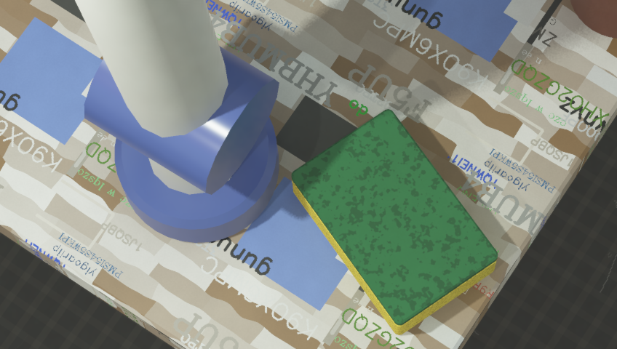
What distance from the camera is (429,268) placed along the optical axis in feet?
3.406

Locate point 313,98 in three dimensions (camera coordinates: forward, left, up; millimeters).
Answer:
(1097, -3, 40)

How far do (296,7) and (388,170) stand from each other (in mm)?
116

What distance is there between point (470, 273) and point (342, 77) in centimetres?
13.5

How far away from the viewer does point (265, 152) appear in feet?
3.454

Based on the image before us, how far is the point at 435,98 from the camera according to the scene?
1.095 meters

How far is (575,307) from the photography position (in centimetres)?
171.4

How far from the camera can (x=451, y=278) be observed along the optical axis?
3.400ft

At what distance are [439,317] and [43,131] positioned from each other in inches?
9.10

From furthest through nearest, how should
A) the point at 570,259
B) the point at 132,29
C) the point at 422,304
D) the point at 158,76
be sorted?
the point at 570,259
the point at 422,304
the point at 158,76
the point at 132,29

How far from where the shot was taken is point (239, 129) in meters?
0.959

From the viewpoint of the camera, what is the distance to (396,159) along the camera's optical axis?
1.054 meters

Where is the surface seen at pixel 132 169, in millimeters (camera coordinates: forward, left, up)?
(1052, 90, 2)

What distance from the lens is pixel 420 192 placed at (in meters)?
1.049

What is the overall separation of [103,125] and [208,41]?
0.119 m

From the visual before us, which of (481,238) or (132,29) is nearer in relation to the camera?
(132,29)

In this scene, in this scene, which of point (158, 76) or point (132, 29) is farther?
point (158, 76)

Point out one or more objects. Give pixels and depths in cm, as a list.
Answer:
- sponge (393, 222): 104.5 cm
